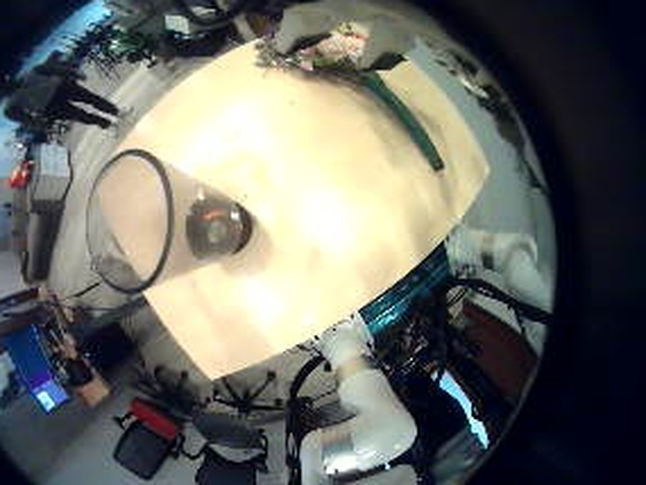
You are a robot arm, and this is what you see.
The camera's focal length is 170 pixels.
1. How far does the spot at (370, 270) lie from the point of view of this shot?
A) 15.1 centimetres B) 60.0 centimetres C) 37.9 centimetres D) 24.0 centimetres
C)
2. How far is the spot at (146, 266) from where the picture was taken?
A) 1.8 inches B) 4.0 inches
B)
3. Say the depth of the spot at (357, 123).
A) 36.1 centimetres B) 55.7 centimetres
A)
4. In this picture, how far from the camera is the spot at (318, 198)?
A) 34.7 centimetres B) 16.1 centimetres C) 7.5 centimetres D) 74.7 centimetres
A)
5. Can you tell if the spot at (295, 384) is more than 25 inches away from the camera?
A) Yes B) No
B)
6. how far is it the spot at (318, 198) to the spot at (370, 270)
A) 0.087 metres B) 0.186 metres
B)
